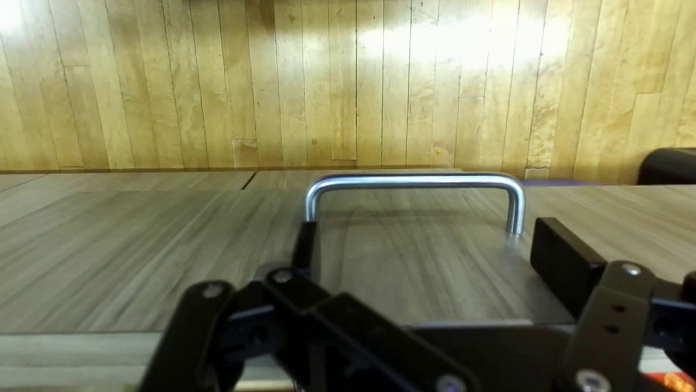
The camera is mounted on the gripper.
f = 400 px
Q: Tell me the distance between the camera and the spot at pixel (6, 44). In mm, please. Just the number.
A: 844
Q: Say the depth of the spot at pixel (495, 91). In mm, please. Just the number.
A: 897
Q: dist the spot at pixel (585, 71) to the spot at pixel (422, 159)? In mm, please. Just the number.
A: 407
